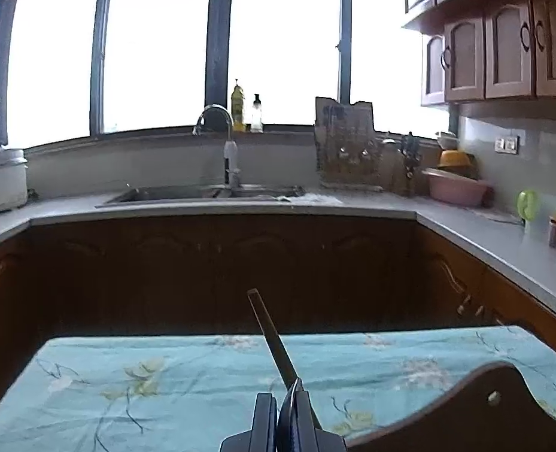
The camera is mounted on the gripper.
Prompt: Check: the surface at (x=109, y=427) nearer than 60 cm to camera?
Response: Yes.

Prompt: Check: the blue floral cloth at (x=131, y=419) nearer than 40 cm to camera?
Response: Yes.

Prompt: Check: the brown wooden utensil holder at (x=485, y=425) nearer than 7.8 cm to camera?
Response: No.

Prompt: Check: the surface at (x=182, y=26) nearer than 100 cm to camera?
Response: No.

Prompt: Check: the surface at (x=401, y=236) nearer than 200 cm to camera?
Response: Yes.

